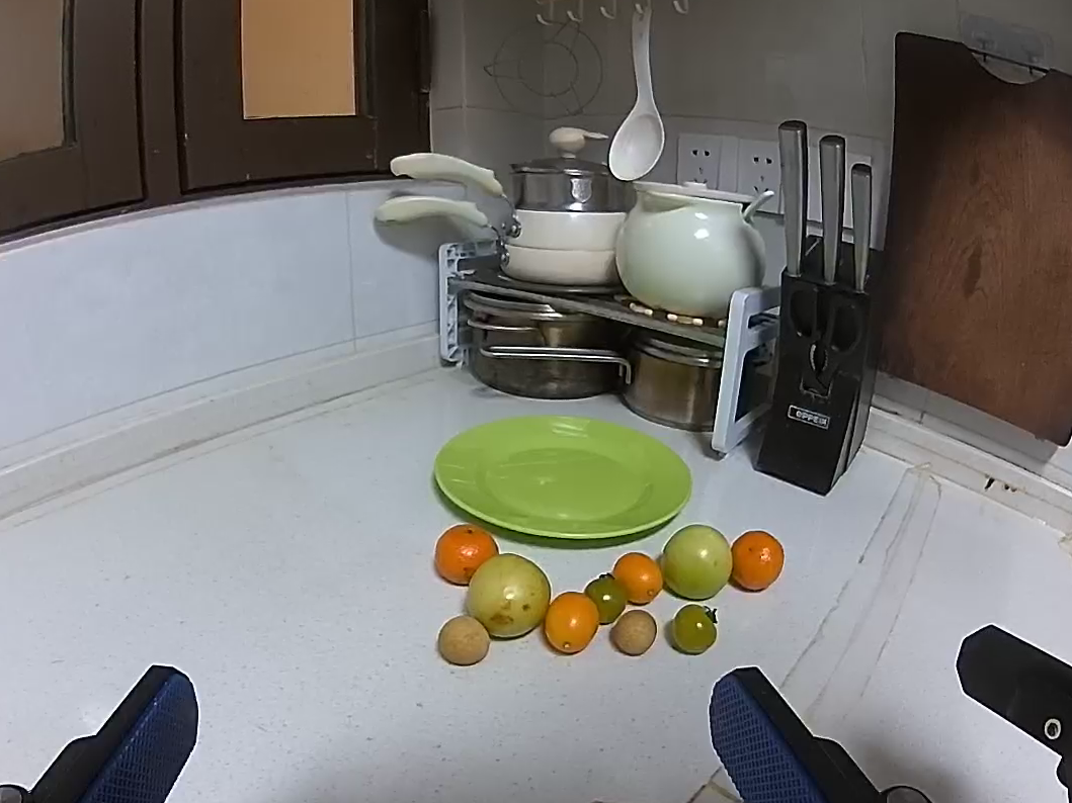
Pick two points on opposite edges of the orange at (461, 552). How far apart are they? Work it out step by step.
Real size ≈ 4.3 cm
Edge pixels: (438, 576), (483, 530)
Size in pixels = √((483 − 438)² + (576 − 530)²) = 64 px
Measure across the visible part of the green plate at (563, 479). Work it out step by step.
Real size ≈ 22.0 cm
Edge pixels: (433, 469), (692, 487)
Size in pixels = √((692 − 433)² + (487 − 469)²) = 260 px
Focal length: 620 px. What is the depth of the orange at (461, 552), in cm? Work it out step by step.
Distance = focal length × real size / size in pixels = 620 × 4.3 / 64 = 41.7 cm
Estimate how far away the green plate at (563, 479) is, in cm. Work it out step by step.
Distance = focal length × real size / size in pixels = 620 × 22.0 / 260 = 52.5 cm
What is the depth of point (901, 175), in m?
0.461
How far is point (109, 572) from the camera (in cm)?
42.9
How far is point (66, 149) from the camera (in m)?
0.475
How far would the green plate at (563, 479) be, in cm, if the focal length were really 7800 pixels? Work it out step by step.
Distance = focal length × real size / size in pixels = 7800 × 22.0 / 260 = 660.0 cm
